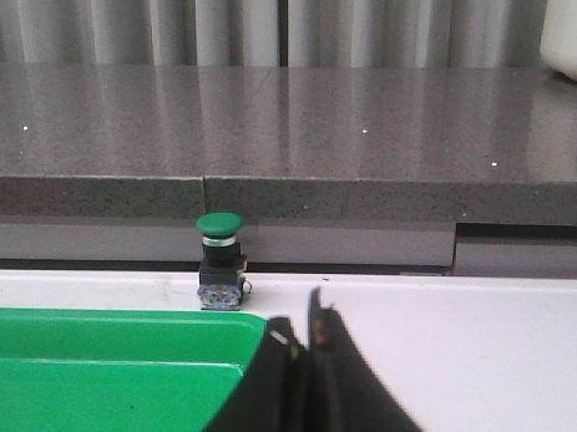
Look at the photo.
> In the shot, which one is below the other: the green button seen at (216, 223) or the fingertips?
In the shot, the fingertips are below the green button seen at (216, 223).
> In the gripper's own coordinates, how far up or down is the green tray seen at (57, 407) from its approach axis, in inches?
The gripper's vertical error to the green tray seen at (57, 407), expressed in its own frame, is 7.7 inches down.
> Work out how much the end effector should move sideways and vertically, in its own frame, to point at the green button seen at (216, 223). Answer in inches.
The gripper should go 2.7 inches left and 4.9 inches down.
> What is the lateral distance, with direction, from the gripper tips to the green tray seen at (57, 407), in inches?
Roughly 6.1 inches left.
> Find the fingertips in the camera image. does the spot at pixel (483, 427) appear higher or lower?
The spot at pixel (483, 427) is lower in the camera image.
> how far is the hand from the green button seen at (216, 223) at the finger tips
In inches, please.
roughly 15.1 inches
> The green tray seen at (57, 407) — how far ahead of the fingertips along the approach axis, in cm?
Still 22.2 centimeters.
